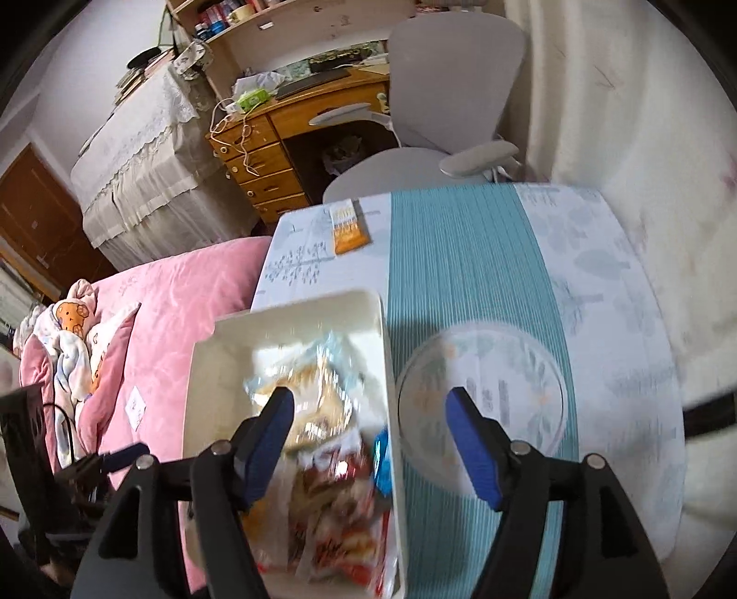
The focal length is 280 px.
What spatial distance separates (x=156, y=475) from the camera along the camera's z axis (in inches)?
2.18

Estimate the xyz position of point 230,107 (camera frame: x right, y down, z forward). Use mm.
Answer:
(-672, -1010, 950)

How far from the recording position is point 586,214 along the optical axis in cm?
36.4

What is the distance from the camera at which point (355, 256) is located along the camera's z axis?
1.403 ft

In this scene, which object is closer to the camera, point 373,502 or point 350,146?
point 373,502

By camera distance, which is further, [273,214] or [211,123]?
[273,214]

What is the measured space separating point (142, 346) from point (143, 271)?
1.313ft

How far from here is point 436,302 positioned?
35.8 cm

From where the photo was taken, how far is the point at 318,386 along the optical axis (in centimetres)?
31.2

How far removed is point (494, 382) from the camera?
293 millimetres

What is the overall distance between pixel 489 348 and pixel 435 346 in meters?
0.066

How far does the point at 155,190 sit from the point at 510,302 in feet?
5.360

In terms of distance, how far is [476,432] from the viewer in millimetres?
83

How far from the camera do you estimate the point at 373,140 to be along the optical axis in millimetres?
1386

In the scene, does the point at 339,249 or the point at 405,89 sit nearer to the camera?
the point at 339,249

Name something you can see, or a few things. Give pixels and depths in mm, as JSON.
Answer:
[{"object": "round floral mat", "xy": [484, 396], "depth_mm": 288}, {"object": "grey office chair", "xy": [452, 92], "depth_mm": 566}, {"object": "blue striped runner", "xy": [461, 258], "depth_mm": 381}]

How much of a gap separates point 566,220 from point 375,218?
0.332m

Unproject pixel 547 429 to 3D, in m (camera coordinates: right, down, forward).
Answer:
(0.196, 0.124, 0.250)
